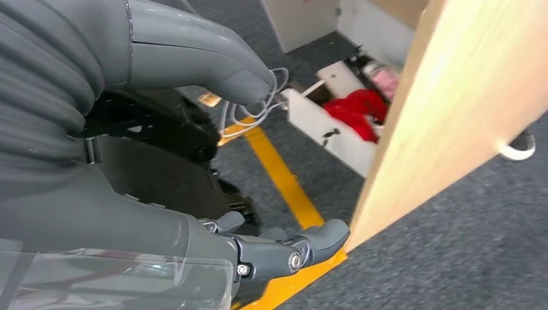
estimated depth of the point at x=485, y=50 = 24.6 centimeters
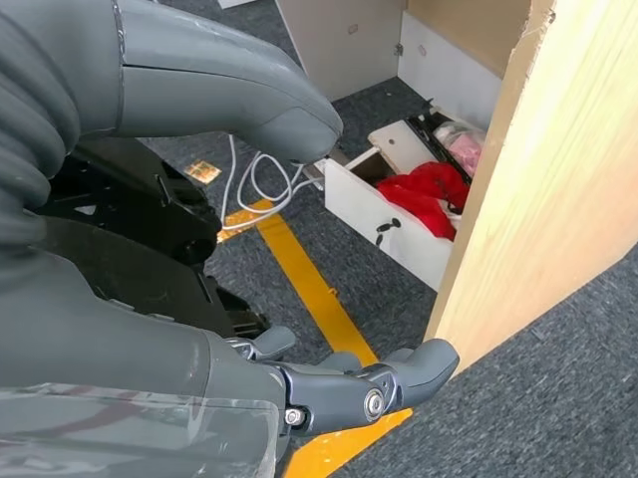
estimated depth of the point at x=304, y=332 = 73.7 centimeters
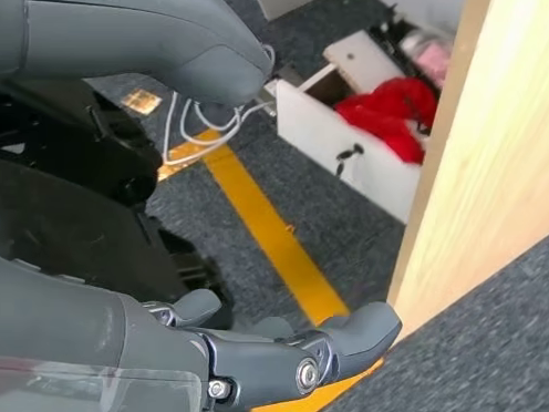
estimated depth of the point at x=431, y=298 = 58.2 centimeters
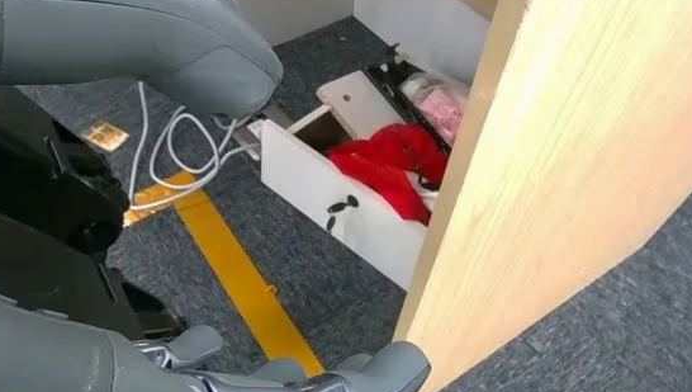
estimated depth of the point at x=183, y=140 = 90.6 centimeters
